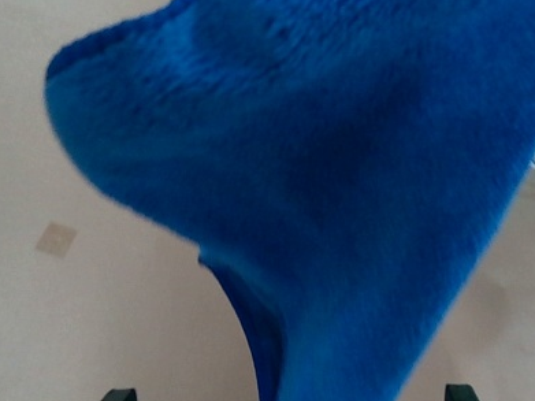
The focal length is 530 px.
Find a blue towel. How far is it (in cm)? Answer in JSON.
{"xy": [330, 115], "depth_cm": 14.2}
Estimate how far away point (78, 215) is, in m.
0.479
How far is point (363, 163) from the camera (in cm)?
14.8
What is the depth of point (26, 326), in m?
0.409
